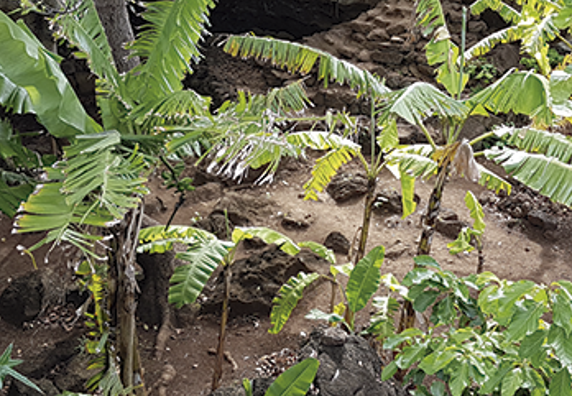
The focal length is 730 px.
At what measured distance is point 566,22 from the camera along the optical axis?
200cm

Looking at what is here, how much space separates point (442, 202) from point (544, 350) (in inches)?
233

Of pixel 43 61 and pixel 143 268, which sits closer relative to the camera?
pixel 43 61

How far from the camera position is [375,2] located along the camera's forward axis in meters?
9.24

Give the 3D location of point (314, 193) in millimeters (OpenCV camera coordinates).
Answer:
(205, -39, 5171)

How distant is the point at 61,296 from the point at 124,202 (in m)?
3.66

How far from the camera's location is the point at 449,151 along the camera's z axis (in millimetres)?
4433

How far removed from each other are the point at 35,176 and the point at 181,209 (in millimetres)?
3119

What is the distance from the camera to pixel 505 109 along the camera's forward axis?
3.61 meters

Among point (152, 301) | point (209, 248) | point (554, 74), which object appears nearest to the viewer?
point (554, 74)

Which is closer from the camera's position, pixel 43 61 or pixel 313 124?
pixel 43 61

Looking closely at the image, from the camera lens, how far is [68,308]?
20.6 feet

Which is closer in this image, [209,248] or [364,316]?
[209,248]

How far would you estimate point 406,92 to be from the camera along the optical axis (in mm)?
4040

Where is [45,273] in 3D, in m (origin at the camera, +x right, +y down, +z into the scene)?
(-2.02, 0.63, 6.21)

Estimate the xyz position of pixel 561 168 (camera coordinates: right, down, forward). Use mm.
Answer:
(1585, -173, 4169)

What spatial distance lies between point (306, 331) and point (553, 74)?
3581 millimetres

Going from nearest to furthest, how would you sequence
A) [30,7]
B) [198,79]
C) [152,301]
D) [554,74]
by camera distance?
[554,74] < [30,7] < [152,301] < [198,79]

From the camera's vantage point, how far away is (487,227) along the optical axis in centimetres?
749

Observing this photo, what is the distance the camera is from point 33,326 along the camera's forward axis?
6123mm

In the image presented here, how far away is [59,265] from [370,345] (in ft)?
11.1

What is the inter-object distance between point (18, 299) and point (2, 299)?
7.7 inches

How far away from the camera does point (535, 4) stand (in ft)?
15.0
